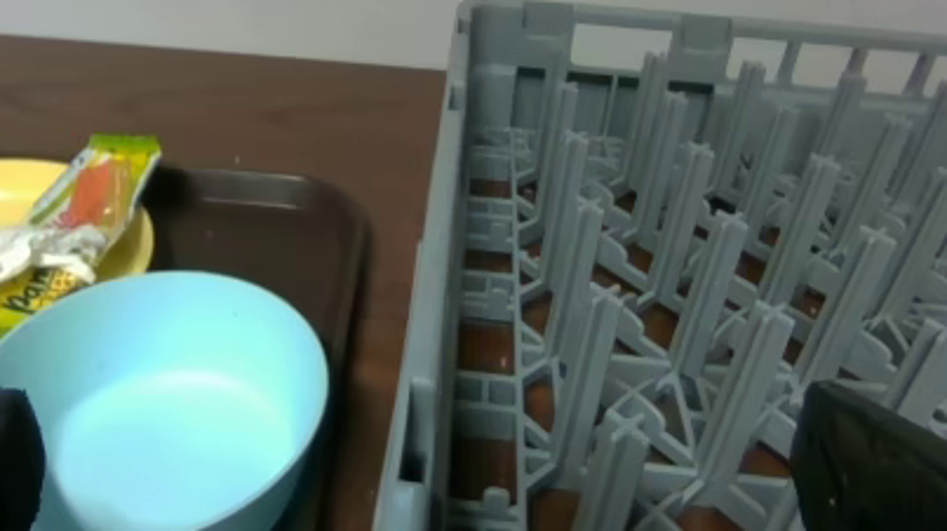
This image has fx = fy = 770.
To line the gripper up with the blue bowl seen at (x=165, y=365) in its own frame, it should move 9 cm left and 12 cm down.
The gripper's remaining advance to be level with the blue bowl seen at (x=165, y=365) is 17 cm.
